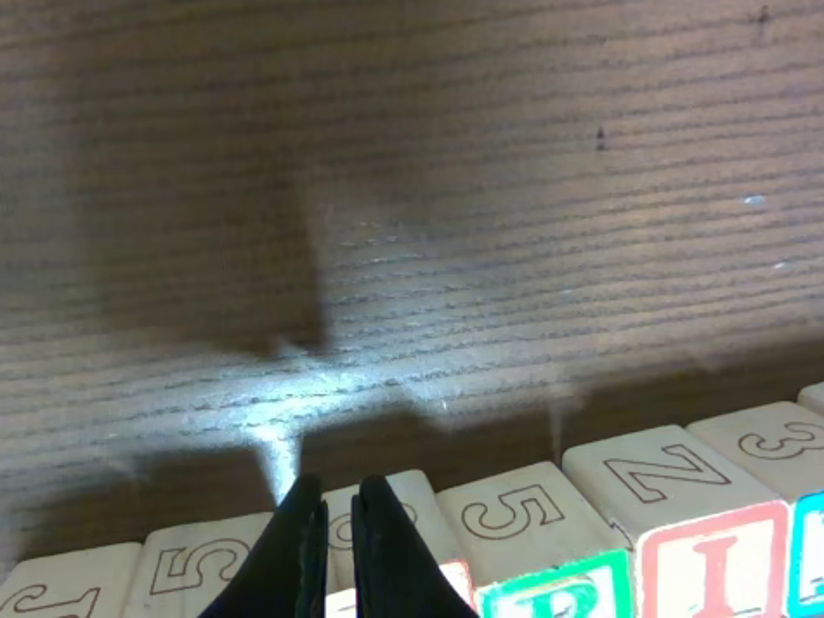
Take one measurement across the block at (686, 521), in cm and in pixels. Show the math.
True size ≈ 3.2 cm
Opposite edges: (609, 521), (788, 521)
Size in pixels = 788 − 609 = 179 px
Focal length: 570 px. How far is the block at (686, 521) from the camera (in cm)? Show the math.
Depth = focal length × true size / size in pixels = 570 × 3.2 / 179 = 10.2 cm
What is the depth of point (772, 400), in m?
0.135
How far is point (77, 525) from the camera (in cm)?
12.3
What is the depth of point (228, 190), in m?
0.107
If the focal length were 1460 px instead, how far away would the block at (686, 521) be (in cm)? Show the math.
Depth = focal length × true size / size in pixels = 1460 × 3.2 / 179 = 26.1 cm
